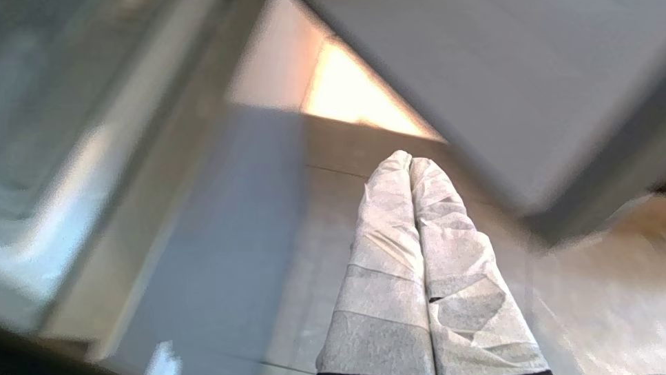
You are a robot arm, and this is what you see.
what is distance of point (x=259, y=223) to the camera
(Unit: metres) 0.902m
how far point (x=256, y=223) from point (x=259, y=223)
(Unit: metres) 0.024m
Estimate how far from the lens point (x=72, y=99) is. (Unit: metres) 0.465m
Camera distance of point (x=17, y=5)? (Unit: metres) 0.400m
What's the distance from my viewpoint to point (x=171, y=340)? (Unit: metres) 0.540m
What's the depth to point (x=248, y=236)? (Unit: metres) 0.830m
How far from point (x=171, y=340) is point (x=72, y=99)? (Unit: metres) 0.283m
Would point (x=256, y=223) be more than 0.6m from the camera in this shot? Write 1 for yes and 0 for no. 1
